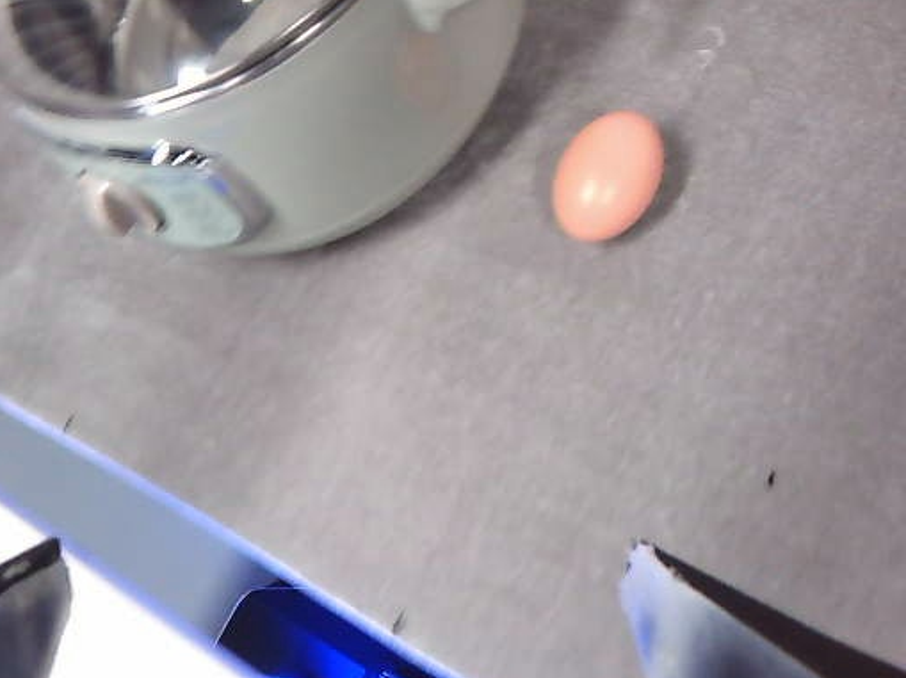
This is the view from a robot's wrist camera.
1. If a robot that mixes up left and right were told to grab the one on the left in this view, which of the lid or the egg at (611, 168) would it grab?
the egg
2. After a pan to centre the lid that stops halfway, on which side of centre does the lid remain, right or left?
left
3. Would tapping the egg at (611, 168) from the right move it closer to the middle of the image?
yes
